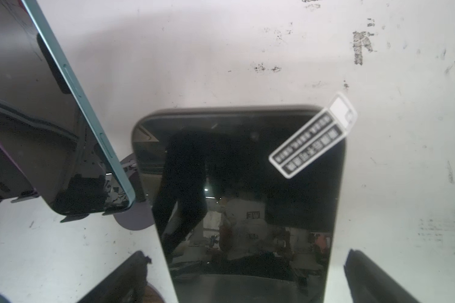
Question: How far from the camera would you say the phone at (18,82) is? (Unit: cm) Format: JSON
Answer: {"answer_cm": 11.9}

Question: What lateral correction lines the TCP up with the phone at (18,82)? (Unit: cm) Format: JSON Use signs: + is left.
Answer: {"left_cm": 13.5}

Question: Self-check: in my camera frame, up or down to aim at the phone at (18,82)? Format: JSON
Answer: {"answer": "up"}

